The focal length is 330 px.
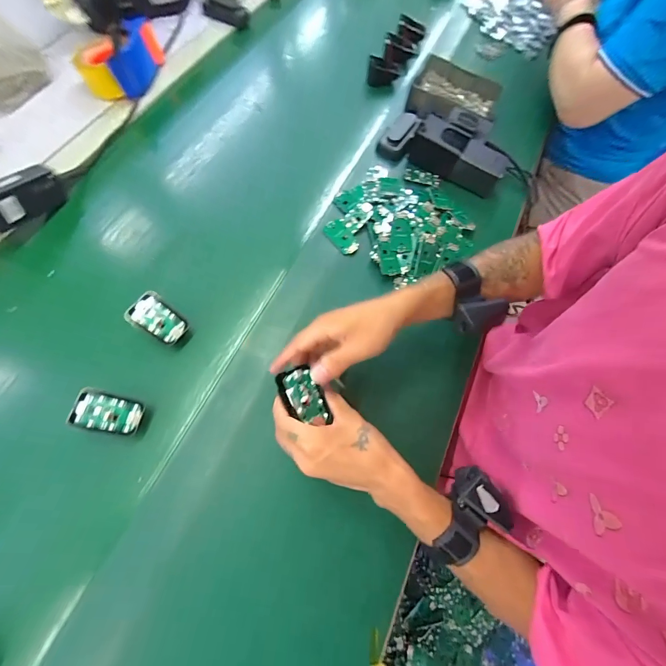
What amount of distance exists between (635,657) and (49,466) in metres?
0.758

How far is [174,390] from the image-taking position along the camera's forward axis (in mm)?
754

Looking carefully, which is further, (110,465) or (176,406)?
(176,406)

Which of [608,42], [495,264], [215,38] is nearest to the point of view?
[495,264]

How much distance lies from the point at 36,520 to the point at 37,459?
0.097m

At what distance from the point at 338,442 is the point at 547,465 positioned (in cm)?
19.2

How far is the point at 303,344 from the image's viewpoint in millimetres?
350

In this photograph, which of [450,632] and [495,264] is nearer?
[495,264]

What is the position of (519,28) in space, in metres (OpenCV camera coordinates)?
(0.455, -0.743, 0.798)

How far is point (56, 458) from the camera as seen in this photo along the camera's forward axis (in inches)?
22.18

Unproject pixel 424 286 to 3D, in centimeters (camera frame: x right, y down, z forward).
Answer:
(10.1, -5.0, 35.8)

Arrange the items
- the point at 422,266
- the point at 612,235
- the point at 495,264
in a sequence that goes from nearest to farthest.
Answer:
the point at 612,235 < the point at 495,264 < the point at 422,266

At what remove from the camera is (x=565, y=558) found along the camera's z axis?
28.7 centimetres

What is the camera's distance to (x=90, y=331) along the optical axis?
681 mm

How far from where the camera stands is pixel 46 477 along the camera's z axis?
544 millimetres

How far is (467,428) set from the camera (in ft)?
1.549

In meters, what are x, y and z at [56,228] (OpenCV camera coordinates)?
(-0.492, -0.186, 0.583)

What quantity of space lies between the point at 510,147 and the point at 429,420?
22.16 inches

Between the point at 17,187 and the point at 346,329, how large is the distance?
0.503 meters

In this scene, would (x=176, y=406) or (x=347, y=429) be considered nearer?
(x=347, y=429)

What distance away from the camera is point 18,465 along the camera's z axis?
1.747 ft

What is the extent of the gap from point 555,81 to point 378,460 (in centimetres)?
73.6

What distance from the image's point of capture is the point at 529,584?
309mm
